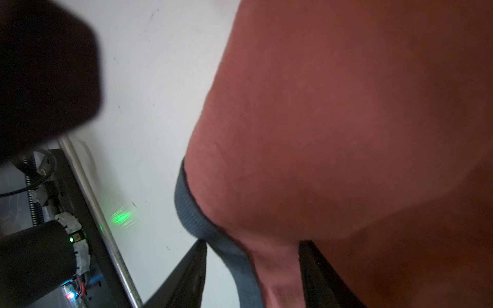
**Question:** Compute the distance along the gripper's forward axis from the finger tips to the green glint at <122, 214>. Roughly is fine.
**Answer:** That'd be 64 mm.

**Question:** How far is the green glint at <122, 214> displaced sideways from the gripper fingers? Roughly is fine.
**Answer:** Something like 125 mm to the left.

